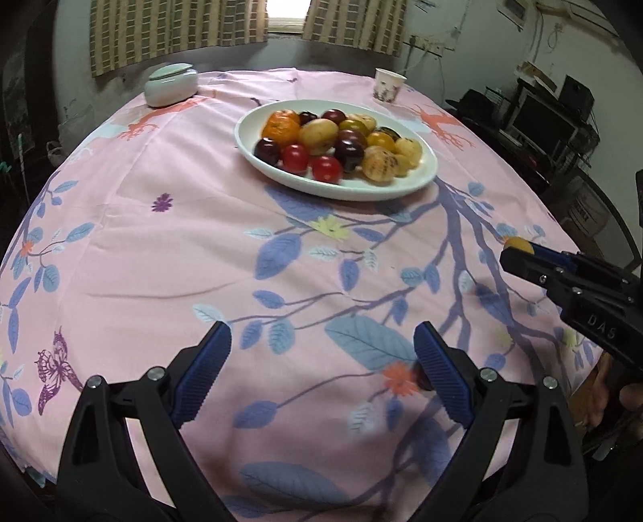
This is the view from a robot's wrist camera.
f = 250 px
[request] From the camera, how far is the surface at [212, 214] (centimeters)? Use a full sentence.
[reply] The surface at [212, 214] is at a depth of 20.8 centimeters.
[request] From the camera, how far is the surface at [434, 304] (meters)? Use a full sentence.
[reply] In this image, the depth of the surface at [434, 304] is roughly 0.181 meters.
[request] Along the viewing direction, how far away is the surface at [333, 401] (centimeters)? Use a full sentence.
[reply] From the viewpoint of this photo, the surface at [333, 401] is 12.4 centimeters away.
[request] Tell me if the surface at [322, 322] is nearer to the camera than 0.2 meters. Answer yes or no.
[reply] Yes
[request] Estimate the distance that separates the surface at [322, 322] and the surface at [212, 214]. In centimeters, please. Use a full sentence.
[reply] A string stretched from the surface at [322, 322] to the surface at [212, 214] would measure 13.8 centimeters.
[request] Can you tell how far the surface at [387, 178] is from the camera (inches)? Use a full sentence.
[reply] Looking through the camera, the surface at [387, 178] is about 9.8 inches away.
